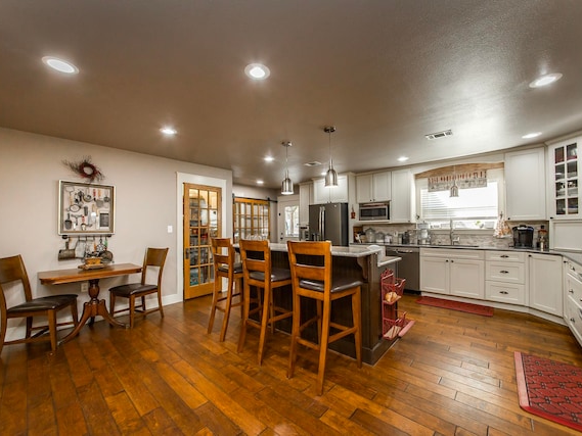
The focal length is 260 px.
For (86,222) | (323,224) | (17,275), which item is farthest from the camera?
(323,224)

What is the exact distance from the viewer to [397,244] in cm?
502

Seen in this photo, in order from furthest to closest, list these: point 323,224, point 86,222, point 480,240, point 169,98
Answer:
point 323,224, point 480,240, point 86,222, point 169,98

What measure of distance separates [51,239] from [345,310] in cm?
364

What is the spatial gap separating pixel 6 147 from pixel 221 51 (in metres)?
3.11

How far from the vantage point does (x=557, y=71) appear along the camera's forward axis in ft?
6.25

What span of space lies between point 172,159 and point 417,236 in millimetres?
4715

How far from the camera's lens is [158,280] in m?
3.95

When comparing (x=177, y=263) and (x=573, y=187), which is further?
(x=177, y=263)

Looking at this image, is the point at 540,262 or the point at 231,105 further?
the point at 540,262

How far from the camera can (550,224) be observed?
348 centimetres

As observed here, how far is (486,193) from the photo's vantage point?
4.39 metres

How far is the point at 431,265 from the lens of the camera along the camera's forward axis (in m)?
4.40

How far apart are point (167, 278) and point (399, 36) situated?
439 cm

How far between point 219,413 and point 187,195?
3.58m

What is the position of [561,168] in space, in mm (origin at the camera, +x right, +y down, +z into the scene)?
(3586, -650, 3363)

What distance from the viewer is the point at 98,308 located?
324 cm

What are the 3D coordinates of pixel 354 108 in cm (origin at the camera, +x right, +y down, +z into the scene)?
(63, -107, 253)

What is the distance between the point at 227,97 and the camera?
90.9 inches

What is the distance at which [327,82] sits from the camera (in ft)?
6.74

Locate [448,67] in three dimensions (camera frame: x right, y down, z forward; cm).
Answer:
(115, -109, 186)

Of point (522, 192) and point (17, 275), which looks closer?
point (17, 275)

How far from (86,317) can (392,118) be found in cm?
412
